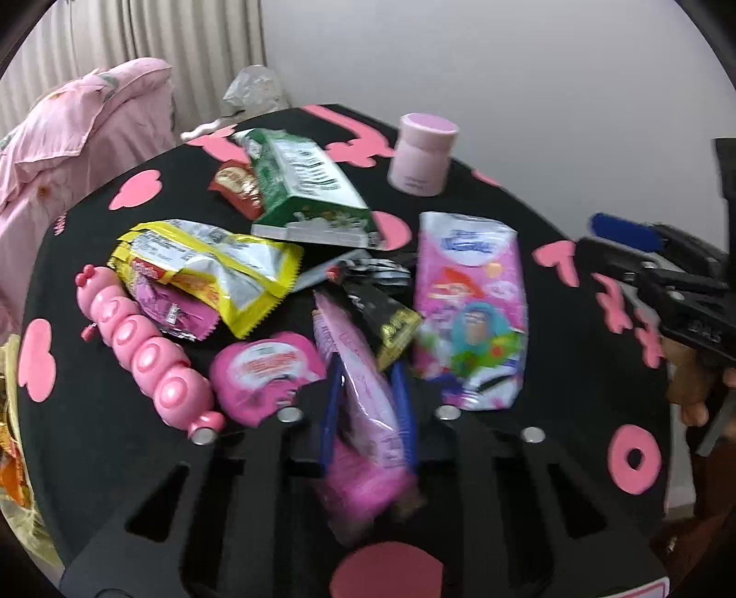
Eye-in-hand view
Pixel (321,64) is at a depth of 97.4 centimeters.
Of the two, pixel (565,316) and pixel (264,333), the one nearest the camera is pixel (264,333).
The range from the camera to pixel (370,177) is 25.4 centimeters.
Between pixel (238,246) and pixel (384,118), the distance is 92.4 centimeters.
